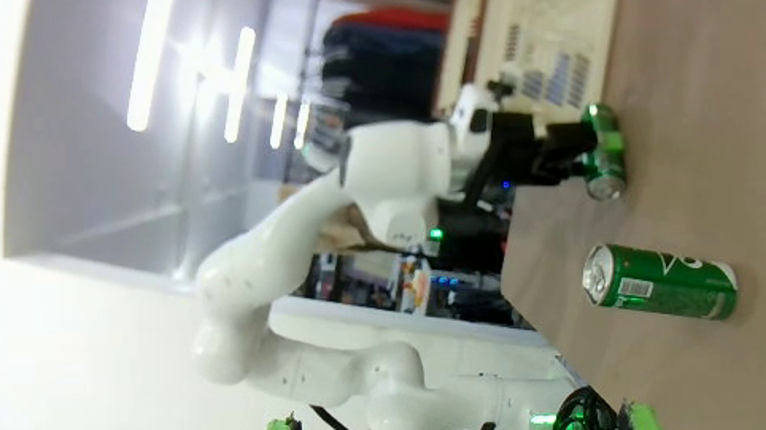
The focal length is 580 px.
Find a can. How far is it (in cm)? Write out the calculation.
Location: (622, 278)
Opposite edges: (656, 311), (663, 253)
Span in pixels = sqrt((663 - 656)^2 + (311 - 253)^2) = 58 px
True span: about 4.7 cm
Distance = focal length * true span / span in pixels = 580 * 4.7 / 58 = 47.0 cm
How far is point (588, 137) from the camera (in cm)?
70.2
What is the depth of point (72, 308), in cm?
170.1
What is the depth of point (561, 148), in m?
0.69
